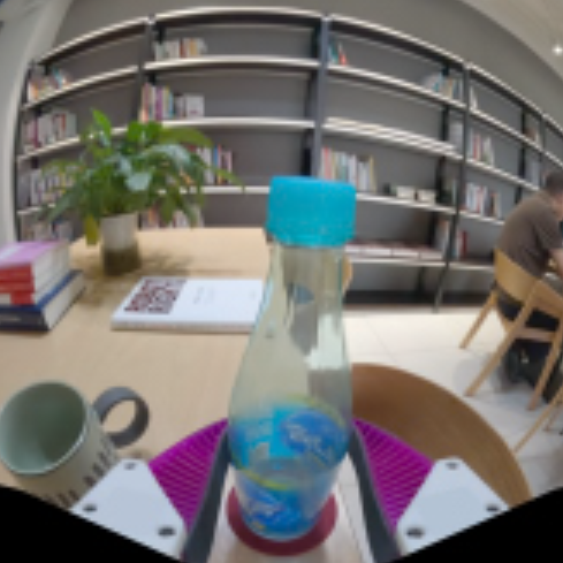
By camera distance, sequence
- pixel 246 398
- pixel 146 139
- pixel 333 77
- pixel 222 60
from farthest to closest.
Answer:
pixel 333 77 > pixel 222 60 > pixel 146 139 > pixel 246 398

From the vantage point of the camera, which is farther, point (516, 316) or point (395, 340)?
point (395, 340)

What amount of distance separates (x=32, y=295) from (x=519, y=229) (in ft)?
5.53

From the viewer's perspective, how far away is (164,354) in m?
0.37

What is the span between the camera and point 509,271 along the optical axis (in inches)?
42.22

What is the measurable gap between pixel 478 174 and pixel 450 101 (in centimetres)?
77.8

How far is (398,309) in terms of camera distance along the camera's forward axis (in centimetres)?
220.2

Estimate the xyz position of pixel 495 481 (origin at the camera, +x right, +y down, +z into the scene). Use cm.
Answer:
(24.4, 22.2, 21.3)

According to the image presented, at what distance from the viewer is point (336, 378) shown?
110 millimetres

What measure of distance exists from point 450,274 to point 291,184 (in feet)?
9.15

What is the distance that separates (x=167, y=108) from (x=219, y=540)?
197.5 cm

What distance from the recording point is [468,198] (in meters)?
1.96

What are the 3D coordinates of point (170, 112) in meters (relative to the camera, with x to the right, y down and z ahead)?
(-0.680, -1.054, 1.554)

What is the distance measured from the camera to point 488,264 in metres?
2.17

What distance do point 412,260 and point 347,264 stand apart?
1405 millimetres

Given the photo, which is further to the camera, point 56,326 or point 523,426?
point 523,426

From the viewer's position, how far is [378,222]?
7.178ft

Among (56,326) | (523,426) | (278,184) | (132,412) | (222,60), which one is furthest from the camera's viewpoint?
(222,60)

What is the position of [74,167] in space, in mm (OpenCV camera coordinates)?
(-438, -250, 489)

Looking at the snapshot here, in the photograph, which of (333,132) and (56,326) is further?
(333,132)

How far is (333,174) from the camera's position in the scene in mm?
1814

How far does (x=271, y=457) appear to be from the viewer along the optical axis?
114 millimetres

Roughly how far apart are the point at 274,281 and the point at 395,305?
90.72 inches
